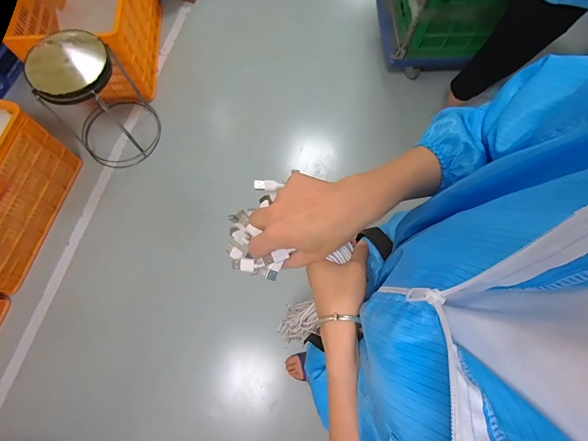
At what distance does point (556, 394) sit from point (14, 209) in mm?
1617

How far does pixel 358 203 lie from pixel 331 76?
1.626 metres

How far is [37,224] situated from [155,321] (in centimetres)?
60.8

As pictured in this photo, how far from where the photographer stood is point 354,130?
186.4 cm

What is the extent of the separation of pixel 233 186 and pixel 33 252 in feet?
2.919

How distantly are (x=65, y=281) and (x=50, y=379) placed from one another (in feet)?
1.151

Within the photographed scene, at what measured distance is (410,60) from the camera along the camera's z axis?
1594 mm

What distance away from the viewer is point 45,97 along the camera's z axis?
3.818ft

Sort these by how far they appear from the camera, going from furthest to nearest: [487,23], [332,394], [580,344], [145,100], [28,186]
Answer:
[145,100], [487,23], [28,186], [332,394], [580,344]

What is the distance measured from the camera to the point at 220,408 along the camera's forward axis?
53.97 inches

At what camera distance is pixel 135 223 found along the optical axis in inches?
60.99

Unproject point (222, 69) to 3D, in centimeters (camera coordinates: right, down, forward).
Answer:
(-38.4, -81.6, 186.3)

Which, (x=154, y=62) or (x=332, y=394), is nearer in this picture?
(x=332, y=394)

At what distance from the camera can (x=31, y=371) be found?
1.202 m

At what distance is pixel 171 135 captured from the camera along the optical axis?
1.703 meters

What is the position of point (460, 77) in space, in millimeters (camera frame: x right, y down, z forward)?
(674, -579, 1398)

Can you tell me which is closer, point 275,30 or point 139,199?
point 139,199

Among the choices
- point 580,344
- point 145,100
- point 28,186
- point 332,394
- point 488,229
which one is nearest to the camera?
point 580,344

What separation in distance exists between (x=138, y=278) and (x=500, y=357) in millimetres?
1526

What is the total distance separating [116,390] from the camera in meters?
1.329

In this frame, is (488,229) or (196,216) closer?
(488,229)

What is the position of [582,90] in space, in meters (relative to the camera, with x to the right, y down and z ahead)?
(0.209, -0.094, 0.249)

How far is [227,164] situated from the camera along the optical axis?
1803mm
